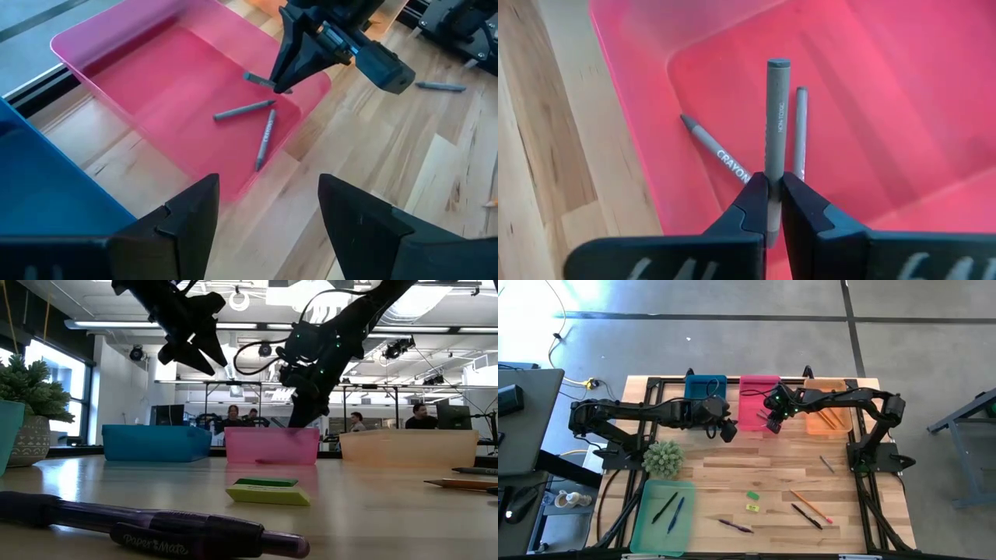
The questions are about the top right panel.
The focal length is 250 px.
In this picture, how far from the camera is the point at (756, 241)? No need to be exact. Say it as you would aloud.
=> four centimetres
For this photo, is the grey crayon at (775, 116) or the point at (902, 113) closer to the camera?
=> the grey crayon at (775, 116)
Looking at this photo, what's the depth of the point at (919, 112)? No need to be exact. Say it as you would aloud.
=> sixteen centimetres
I want to know how far the point at (719, 192) is from the camera. No need to be exact. Say it as you would aloud.
=> seventeen centimetres
How far is the point at (688, 23) from where the picture was taken? No need to be exact. Say it as you would aloud.
=> eighteen centimetres
